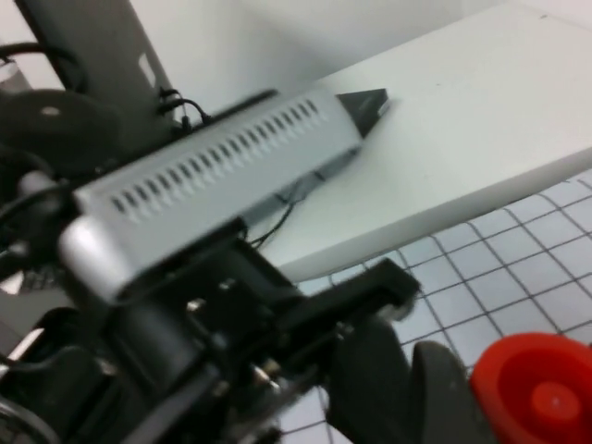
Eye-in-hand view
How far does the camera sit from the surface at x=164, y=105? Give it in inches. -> 35.0 in
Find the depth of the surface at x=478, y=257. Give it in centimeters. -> 53.0 cm
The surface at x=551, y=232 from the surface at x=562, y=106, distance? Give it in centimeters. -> 28.0 cm
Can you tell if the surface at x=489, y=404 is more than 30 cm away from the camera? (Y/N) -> N
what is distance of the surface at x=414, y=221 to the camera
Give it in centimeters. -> 65.2 cm
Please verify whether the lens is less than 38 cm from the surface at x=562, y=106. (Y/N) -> N
